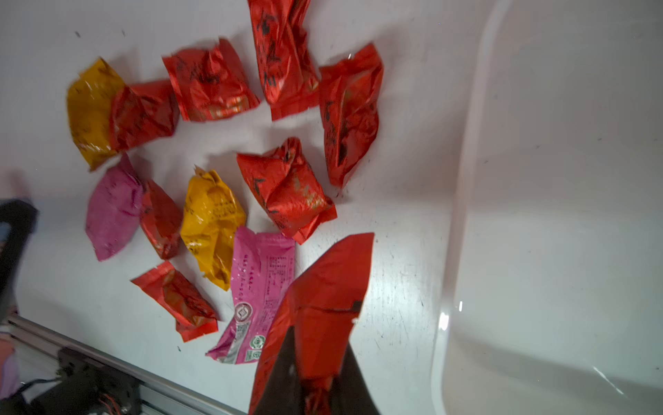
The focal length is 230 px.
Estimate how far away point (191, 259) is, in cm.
27.4
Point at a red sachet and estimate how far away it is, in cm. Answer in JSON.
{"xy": [277, 173], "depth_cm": 18.6}
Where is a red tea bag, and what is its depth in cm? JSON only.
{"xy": [143, 111], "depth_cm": 22.3}
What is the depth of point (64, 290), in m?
0.385
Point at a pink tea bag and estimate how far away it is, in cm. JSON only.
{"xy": [263, 254], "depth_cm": 21.2}
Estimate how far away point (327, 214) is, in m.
0.200
